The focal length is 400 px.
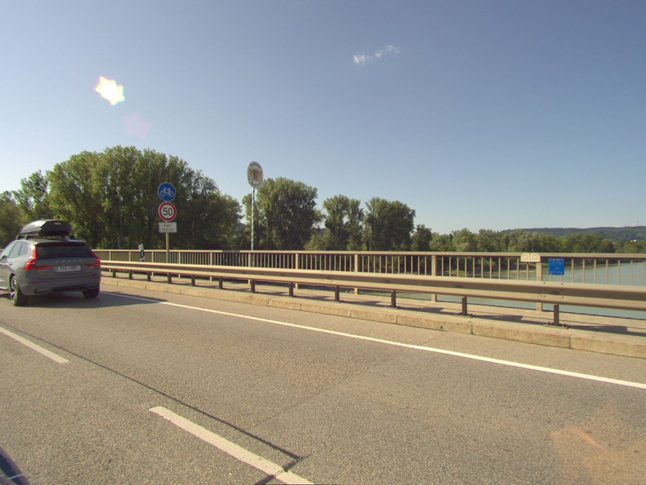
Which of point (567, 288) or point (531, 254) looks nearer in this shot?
point (567, 288)

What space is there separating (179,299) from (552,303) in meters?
7.91

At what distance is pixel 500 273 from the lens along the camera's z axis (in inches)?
299

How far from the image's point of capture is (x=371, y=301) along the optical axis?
837 cm

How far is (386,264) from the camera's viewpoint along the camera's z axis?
9.09m

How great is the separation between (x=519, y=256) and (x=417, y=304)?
78.0 inches

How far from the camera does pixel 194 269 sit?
36.6 feet

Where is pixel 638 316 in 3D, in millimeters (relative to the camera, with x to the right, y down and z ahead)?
(4852, 1108, 6487)

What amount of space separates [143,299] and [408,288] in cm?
686

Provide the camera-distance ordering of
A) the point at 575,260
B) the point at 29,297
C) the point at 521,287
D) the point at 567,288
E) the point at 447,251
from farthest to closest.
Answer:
1. the point at 29,297
2. the point at 447,251
3. the point at 575,260
4. the point at 521,287
5. the point at 567,288

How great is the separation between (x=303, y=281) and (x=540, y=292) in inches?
172

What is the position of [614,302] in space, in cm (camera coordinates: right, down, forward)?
(372, 75, 537)

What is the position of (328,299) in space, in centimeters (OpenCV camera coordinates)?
(11, 119, 872)

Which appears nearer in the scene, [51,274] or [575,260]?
[575,260]

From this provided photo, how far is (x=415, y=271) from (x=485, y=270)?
4.39 ft

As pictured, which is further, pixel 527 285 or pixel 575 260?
pixel 575 260

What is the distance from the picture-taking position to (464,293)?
21.5 feet

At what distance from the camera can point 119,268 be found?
13967 millimetres

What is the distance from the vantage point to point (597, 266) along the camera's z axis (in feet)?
21.9

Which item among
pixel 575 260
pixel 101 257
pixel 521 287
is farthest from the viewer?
pixel 101 257

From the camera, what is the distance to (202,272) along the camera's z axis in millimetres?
10912

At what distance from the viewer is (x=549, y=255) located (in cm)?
716

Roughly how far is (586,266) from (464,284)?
6.76ft
